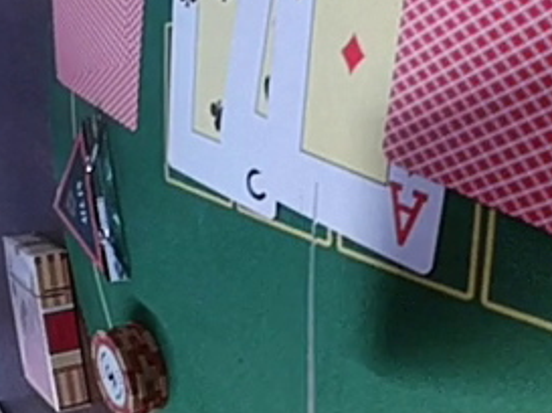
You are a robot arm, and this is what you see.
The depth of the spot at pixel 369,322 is 16.7 cm.
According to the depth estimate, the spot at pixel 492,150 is 12.9 cm from the camera.
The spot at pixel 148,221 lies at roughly 26.2 cm from the camera.
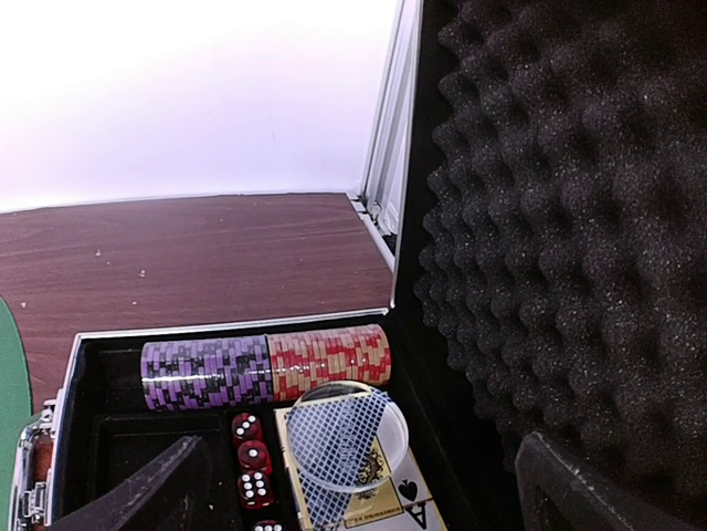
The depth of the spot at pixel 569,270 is 10.5 cm.
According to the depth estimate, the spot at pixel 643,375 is 7.9 cm from the camera.
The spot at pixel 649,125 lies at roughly 6.7 cm from the camera.
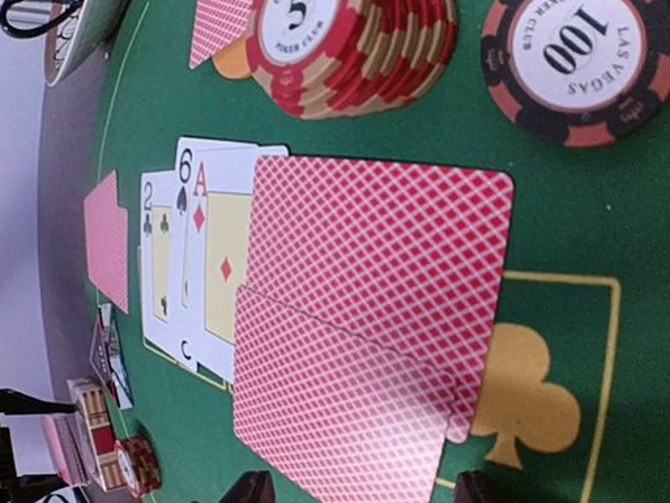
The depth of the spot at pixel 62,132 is 40.6 cm.
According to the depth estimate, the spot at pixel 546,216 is 8.0 cm from the camera.
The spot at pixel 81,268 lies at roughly 33.9 cm from the camera.
